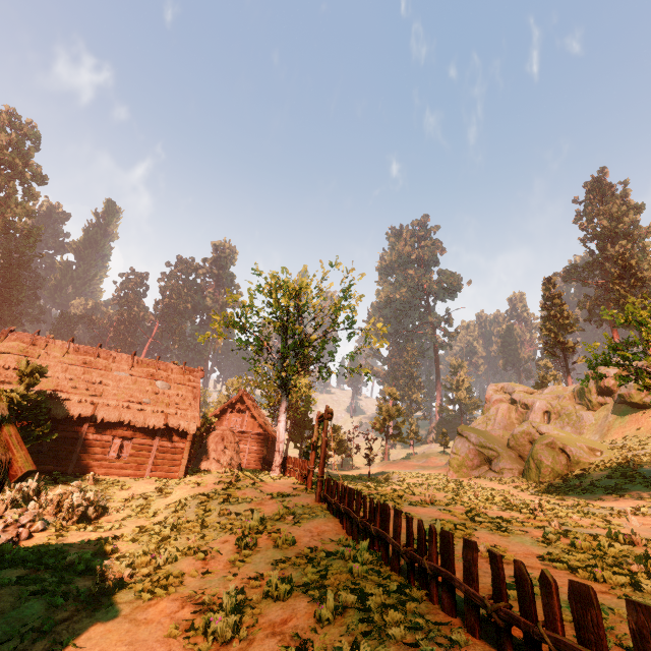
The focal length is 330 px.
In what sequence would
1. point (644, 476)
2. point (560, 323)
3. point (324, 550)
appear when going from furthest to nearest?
point (560, 323) → point (644, 476) → point (324, 550)

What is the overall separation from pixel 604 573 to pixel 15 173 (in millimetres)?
89598

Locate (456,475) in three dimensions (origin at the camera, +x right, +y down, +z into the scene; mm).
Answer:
(12674, 14548, 31562)

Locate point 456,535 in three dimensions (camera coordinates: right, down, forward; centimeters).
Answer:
(405, 651, 1009)

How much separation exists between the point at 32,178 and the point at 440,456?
287 feet

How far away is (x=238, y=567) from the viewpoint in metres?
8.58

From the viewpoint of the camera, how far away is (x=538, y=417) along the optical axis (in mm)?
37812

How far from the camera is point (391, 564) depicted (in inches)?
288

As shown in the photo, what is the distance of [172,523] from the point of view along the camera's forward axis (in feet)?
41.5

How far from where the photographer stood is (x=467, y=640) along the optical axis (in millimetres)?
4750

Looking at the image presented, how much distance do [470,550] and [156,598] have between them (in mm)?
6906

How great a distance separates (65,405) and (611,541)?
2547 centimetres

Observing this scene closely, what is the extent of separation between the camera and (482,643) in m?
4.69

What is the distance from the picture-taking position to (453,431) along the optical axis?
237 feet

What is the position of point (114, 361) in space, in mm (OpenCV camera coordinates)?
(-15259, 2610, 23531)

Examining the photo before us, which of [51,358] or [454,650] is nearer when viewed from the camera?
[454,650]

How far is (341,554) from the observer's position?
318 inches

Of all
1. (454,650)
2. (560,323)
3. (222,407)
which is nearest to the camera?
(454,650)

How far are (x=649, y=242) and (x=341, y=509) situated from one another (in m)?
73.4

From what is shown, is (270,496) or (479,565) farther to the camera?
(270,496)

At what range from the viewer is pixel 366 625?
5176 millimetres

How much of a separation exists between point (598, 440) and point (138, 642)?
1487 inches

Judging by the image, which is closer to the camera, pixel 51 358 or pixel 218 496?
pixel 218 496
